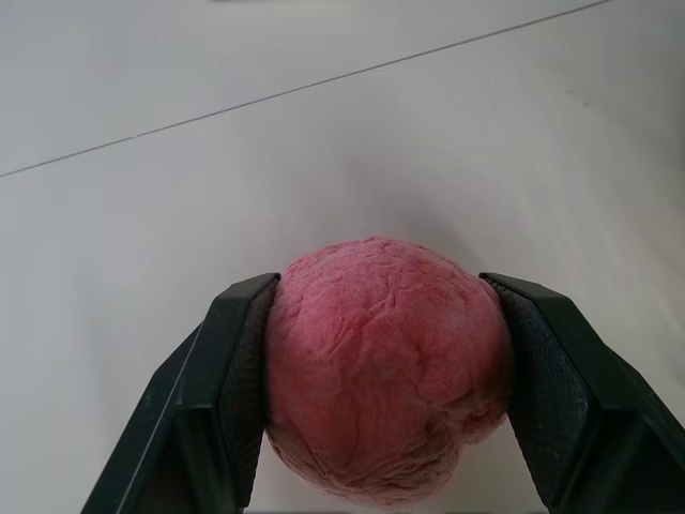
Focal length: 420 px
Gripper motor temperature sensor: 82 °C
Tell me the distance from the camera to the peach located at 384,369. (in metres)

0.069 metres

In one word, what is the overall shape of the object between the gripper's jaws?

Round

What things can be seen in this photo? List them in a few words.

Gripper jaws, a wrinkled pinkish-red object, a pale surface

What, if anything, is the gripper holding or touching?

A wrinkled, pinkish-red object

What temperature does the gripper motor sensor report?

The gripper motor sensor reports 82 °C.

